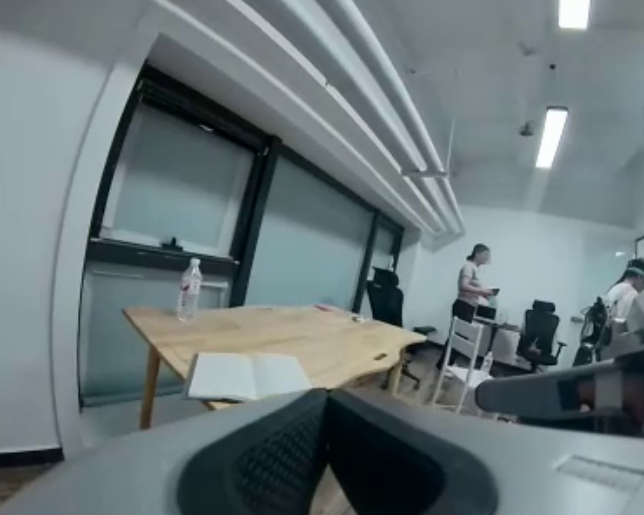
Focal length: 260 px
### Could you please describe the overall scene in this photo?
This is an indoor room with white walls, frosted windows in dark frames, pipes along the ceiling and bright ceiling lights. A light wooden table stands by the windows, with chairs farther back. One person is standing in the background, and another is partly visible at the right edge.

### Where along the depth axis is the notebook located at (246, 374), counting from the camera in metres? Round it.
0.6 m

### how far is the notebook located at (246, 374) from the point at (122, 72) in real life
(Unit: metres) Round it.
1.1 m

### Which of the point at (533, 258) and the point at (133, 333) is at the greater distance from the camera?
the point at (533, 258)

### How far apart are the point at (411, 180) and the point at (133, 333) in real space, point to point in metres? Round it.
2.6 m

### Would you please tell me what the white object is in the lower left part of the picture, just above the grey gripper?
It looks like an open book or notebook with blank white pages.

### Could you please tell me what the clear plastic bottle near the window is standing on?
The bottle is standing on the wooden table.

